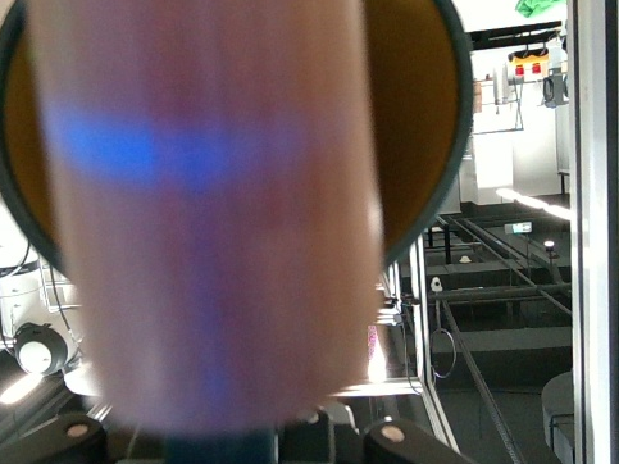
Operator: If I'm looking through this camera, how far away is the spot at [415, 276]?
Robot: 1722 mm
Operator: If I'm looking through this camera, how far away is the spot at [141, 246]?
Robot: 75 mm
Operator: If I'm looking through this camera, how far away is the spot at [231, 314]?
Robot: 74 mm
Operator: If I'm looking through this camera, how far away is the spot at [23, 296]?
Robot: 1041 mm
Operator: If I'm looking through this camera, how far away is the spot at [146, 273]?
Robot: 75 mm
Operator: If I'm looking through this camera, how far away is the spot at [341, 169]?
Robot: 80 mm
